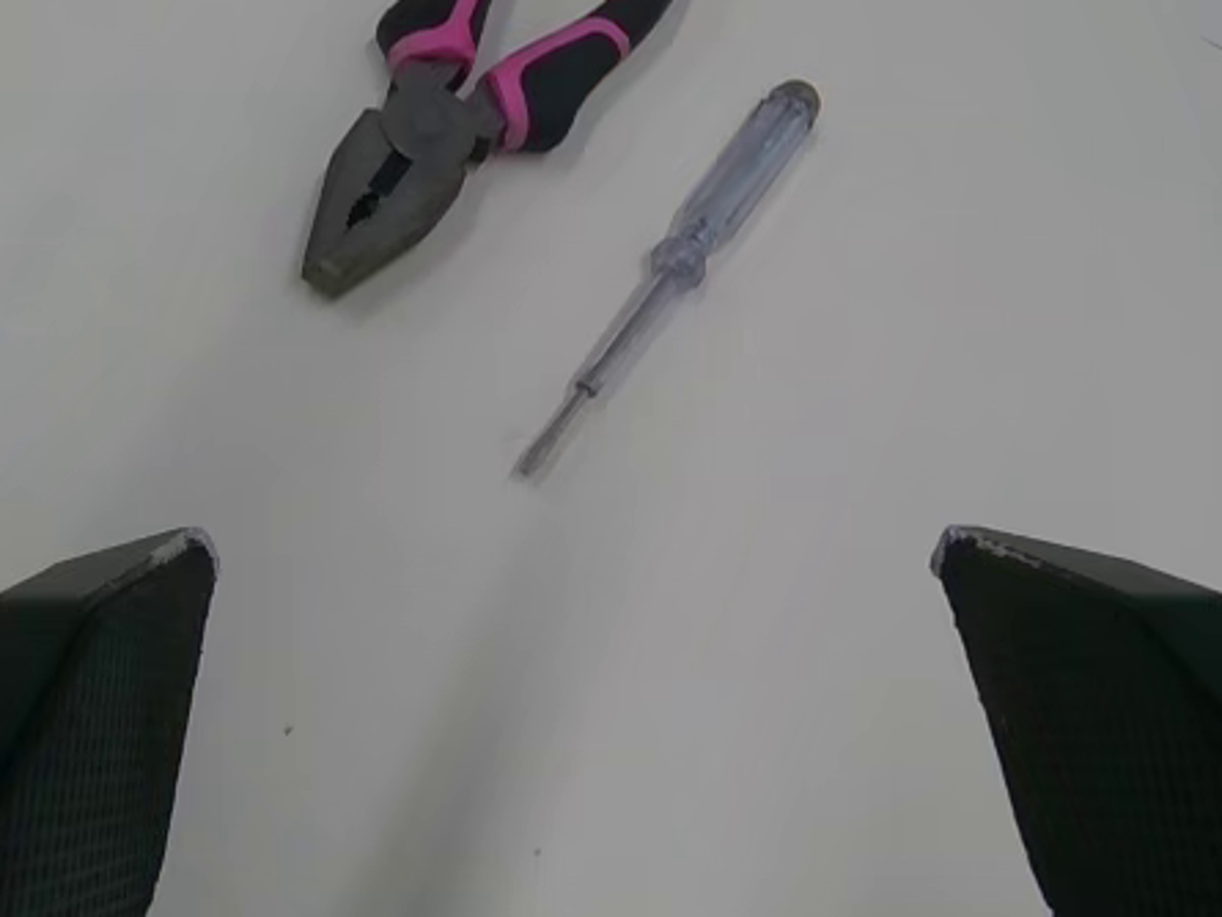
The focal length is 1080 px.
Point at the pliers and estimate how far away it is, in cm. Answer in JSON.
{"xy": [396, 171], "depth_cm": 22.2}
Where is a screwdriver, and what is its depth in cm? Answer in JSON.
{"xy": [781, 122], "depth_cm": 26.0}
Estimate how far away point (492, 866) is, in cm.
19.2
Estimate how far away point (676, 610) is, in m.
0.219
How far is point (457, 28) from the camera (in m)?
0.238
